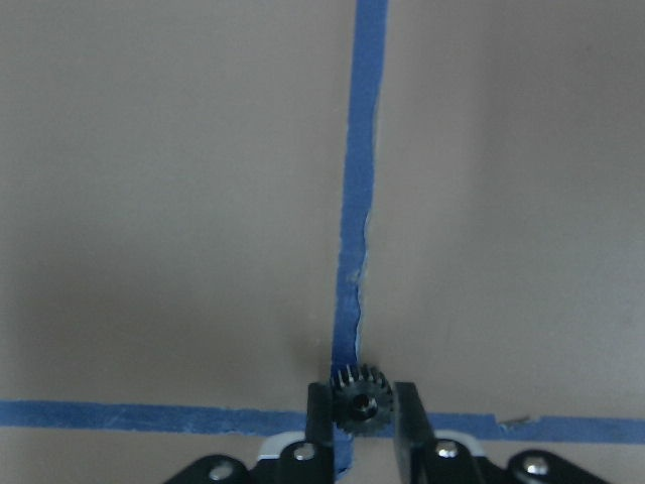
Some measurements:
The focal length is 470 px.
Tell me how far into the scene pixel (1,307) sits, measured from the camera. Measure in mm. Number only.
154
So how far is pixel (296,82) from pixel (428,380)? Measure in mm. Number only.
110
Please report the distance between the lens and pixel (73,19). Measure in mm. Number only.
143
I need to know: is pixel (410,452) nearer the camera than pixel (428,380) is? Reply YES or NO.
YES
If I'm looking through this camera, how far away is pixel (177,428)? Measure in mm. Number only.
163
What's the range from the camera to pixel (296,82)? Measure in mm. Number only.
148
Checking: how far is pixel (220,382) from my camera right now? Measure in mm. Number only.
161
